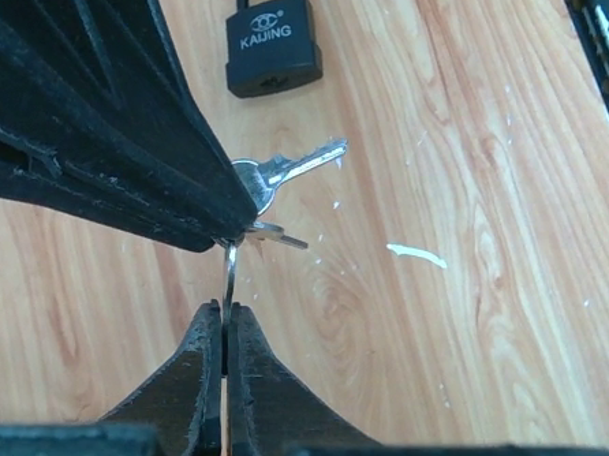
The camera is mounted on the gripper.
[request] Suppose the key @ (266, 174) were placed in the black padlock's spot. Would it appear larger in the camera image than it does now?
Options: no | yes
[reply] no
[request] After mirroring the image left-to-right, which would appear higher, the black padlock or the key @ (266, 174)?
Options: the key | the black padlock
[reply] the black padlock
